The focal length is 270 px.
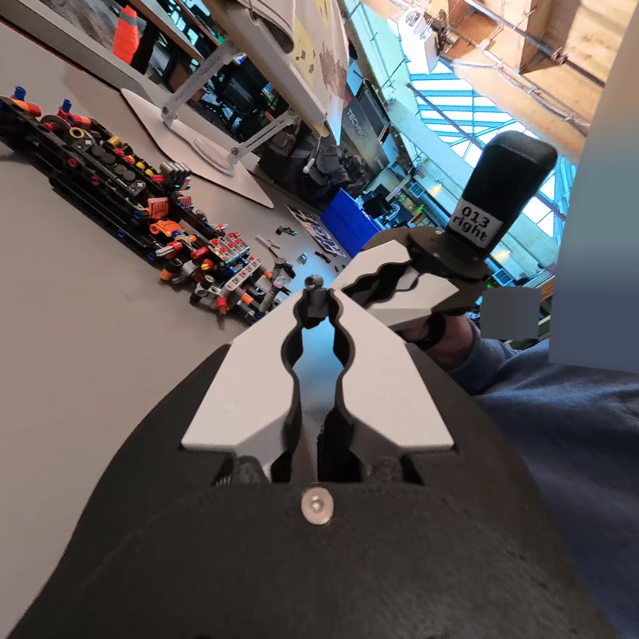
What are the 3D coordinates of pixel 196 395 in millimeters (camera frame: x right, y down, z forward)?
(-35, 21, 75)

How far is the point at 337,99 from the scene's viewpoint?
0.525 metres

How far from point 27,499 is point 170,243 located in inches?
6.07

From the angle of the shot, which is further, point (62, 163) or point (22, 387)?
point (62, 163)

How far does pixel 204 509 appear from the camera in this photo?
0.159ft

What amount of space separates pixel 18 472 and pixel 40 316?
0.237 feet

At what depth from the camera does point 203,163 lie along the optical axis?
1.336ft

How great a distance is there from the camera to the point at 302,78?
1.297ft

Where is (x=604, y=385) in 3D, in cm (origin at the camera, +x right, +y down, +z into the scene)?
(22.9, 5.3, 21.6)

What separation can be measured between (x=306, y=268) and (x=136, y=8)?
1.754 metres

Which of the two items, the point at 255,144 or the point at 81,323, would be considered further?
the point at 255,144

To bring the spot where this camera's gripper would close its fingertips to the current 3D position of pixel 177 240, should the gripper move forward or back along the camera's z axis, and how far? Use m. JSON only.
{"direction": "forward", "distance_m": 0.053}

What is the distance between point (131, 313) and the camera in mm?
166

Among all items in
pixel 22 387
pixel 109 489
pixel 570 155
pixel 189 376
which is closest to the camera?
pixel 109 489

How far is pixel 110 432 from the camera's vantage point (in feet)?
0.396

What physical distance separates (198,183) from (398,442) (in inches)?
15.93

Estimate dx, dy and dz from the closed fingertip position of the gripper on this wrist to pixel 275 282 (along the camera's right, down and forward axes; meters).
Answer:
(-0.035, -0.014, 0.063)

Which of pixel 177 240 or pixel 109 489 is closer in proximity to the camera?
pixel 109 489

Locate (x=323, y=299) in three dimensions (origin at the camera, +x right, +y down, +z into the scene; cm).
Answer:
(0.2, -1.1, 14.1)

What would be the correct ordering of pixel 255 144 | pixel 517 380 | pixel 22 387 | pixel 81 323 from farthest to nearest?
pixel 255 144
pixel 517 380
pixel 81 323
pixel 22 387

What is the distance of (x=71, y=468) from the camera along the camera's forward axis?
105 mm

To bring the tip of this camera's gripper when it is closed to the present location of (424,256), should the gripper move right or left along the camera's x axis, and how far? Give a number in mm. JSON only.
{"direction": "right", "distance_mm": 86}

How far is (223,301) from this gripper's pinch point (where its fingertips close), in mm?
92

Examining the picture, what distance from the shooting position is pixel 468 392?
313mm

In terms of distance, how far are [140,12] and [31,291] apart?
6.154 feet

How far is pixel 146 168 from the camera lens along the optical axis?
22.7cm

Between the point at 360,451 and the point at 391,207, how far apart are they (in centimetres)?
301.0
